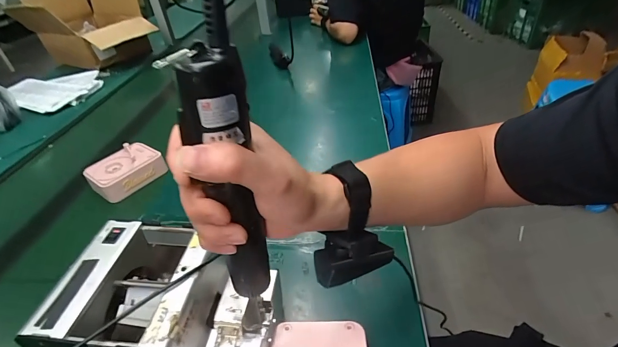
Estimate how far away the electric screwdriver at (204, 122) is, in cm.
25.1
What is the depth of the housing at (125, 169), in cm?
65.4
